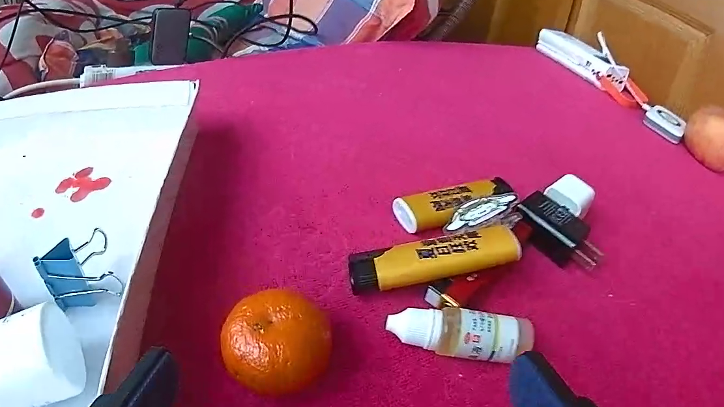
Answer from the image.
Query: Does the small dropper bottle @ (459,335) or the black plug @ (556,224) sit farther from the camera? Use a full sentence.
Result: Of the small dropper bottle @ (459,335) and the black plug @ (556,224), the more remote from the camera is the black plug.
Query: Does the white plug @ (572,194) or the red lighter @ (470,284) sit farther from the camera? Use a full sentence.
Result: Of the white plug @ (572,194) and the red lighter @ (470,284), the more remote from the camera is the white plug.
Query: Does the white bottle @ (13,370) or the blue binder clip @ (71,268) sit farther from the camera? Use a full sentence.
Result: Of the white bottle @ (13,370) and the blue binder clip @ (71,268), the more remote from the camera is the blue binder clip.
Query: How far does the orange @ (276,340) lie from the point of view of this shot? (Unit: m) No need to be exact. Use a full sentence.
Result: The orange @ (276,340) is at a depth of 0.13 meters.
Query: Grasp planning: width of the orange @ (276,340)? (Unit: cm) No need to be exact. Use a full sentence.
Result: The breadth of the orange @ (276,340) is about 4 centimeters.
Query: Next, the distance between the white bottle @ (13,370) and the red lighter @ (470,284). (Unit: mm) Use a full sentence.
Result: In the real scene, the white bottle @ (13,370) and the red lighter @ (470,284) are separated by 190 millimeters, point to point.
